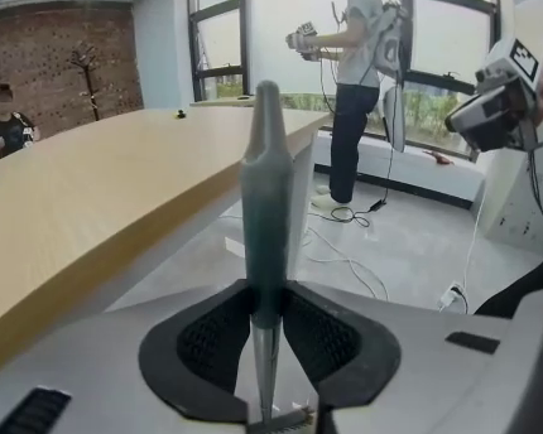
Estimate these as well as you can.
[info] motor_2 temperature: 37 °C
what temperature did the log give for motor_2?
the log gave 37 °c for motor_2.
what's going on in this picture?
a black gripper holds a grey-green tapered object near a light wood table, while a person in dark pants stands by the windows holding some equipment.
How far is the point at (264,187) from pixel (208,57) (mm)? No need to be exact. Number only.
2871
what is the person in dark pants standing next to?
they're standing next to the windows.
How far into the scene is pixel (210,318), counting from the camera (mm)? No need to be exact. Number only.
73
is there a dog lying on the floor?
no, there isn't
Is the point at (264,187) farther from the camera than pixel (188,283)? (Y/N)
N
